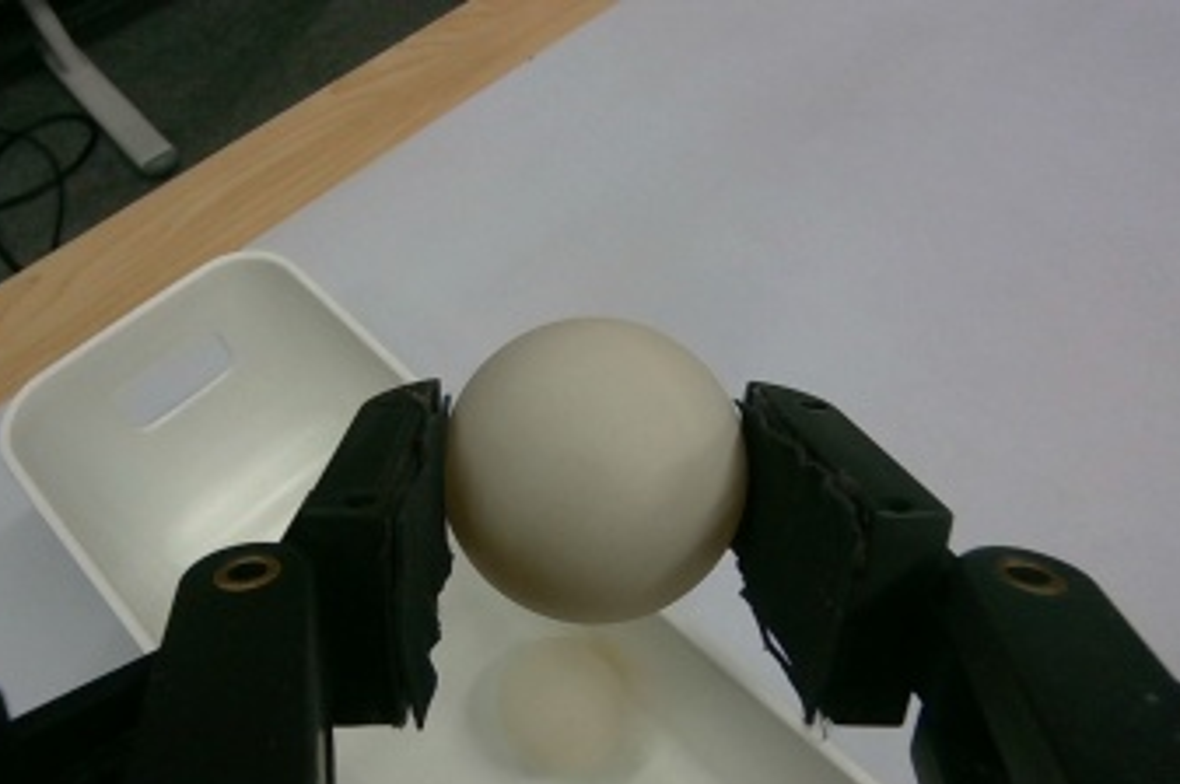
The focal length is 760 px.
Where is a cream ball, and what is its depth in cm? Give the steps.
Pixel: (593, 470)
Edge pixels: (449, 470), (744, 470)
Apparent span = 744 - 449 = 295 px
Actual span ≈ 3.7 cm
Depth = focal length · actual span / apparent span = 760 · 3.7 / 295 = 9.5 cm
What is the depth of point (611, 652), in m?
0.247
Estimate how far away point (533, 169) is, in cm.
39.1
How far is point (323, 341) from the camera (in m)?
0.257
